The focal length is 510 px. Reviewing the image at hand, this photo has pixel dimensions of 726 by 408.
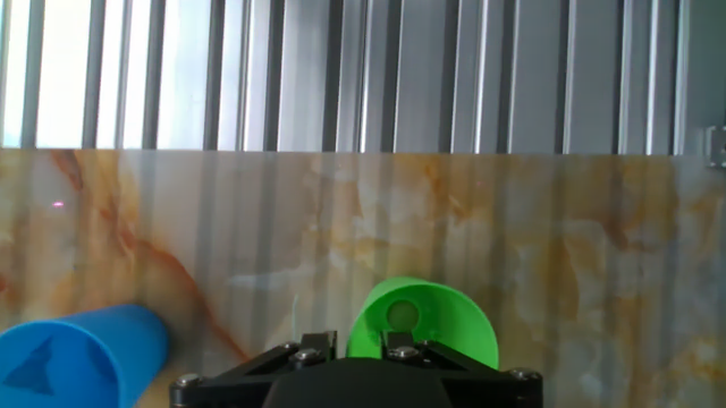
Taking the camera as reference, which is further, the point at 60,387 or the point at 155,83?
the point at 155,83

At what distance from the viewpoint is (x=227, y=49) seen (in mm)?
347

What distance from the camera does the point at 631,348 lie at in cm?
35.2

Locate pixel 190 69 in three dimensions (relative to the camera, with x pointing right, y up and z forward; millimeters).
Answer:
(-118, 87, 346)

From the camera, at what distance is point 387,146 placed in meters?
0.350

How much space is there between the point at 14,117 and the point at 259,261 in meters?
0.188

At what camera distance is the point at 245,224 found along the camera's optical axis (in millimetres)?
344

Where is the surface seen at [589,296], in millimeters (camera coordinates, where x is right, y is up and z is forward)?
(152, -66, 352)

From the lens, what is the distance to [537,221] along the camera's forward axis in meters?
0.351

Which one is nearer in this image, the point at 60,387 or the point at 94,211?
the point at 60,387

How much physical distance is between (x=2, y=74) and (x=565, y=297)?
16.02 inches

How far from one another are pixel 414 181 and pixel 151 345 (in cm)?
19.3

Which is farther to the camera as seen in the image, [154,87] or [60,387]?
[154,87]

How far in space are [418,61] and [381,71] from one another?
0.026 metres

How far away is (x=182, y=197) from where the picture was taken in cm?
34.3

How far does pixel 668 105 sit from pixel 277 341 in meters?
0.313

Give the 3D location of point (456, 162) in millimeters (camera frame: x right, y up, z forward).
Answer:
(62, 25, 350)

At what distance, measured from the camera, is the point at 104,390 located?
0.328 metres

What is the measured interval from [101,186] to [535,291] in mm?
300

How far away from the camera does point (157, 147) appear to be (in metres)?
0.344

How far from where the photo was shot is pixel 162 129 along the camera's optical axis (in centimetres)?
34.4
